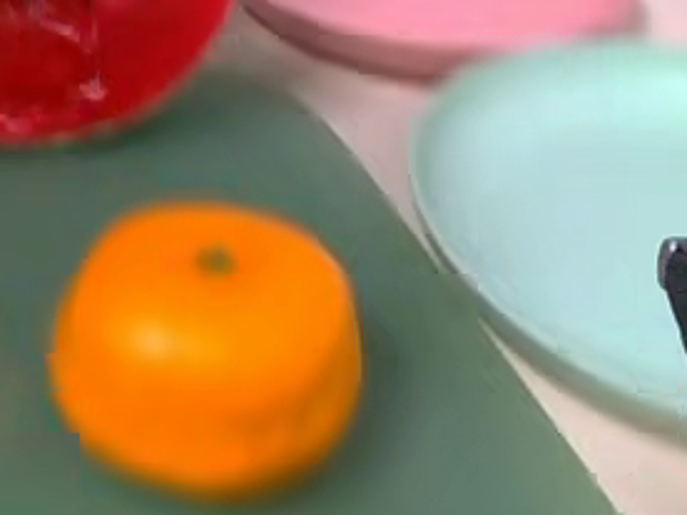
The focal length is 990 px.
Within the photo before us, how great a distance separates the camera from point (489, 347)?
0.283m

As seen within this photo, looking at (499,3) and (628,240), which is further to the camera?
(499,3)

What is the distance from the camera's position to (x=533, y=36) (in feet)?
1.373

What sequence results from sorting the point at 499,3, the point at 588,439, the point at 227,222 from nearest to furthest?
the point at 227,222 < the point at 588,439 < the point at 499,3

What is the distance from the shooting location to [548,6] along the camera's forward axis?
0.445 m

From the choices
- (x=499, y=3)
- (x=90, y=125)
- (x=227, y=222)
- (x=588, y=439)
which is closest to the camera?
(x=227, y=222)

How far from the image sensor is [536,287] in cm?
30.2

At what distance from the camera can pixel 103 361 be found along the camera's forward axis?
19.7 cm

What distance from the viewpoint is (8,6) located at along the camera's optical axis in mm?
302

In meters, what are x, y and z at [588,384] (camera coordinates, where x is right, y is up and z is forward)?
(0.065, -0.034, 0.273)

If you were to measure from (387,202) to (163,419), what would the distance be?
148 millimetres

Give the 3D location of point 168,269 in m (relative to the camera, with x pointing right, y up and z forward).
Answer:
(-0.038, -0.003, 0.208)

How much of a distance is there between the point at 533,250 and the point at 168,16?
0.139m

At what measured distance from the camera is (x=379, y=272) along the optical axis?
0.300 metres

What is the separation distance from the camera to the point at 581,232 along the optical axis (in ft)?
1.071

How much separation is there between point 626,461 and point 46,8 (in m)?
0.217

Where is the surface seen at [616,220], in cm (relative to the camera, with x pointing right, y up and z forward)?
(8.8, 1.3, 33.4)

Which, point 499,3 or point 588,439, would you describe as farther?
point 499,3

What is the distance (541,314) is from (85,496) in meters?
0.141

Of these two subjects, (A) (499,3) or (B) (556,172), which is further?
(A) (499,3)

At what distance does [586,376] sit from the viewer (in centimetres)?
27.1

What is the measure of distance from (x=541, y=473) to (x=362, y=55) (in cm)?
19.2

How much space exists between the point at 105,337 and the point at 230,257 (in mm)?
33
